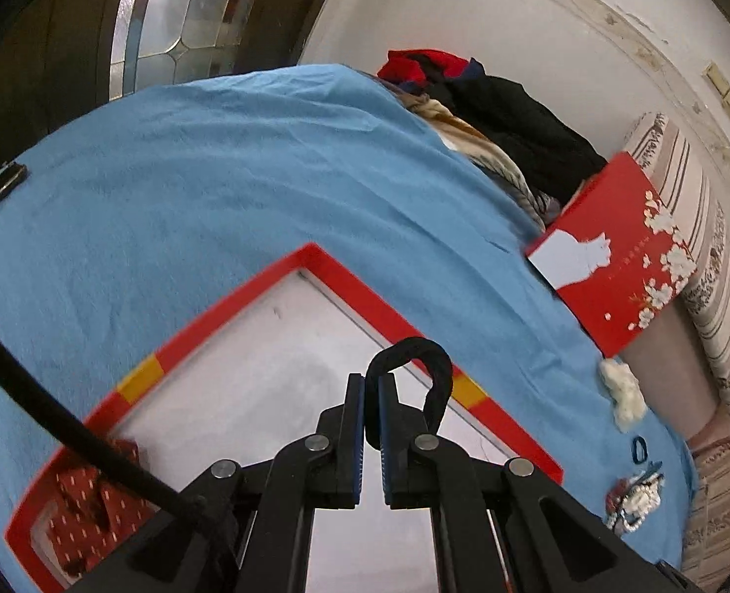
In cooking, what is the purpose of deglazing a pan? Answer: To loosen browned bits for a sauce.
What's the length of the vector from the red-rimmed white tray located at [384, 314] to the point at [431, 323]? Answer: Approx. 65 millimetres
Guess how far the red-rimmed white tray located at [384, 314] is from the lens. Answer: Approx. 187 millimetres
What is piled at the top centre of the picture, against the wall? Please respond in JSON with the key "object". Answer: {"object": "pile of clothes or fabric"}
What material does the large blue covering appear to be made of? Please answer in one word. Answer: Fabric
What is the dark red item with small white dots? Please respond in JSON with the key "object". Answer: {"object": "piece of polka-dot fabric"}
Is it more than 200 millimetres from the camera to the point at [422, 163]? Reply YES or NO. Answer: YES
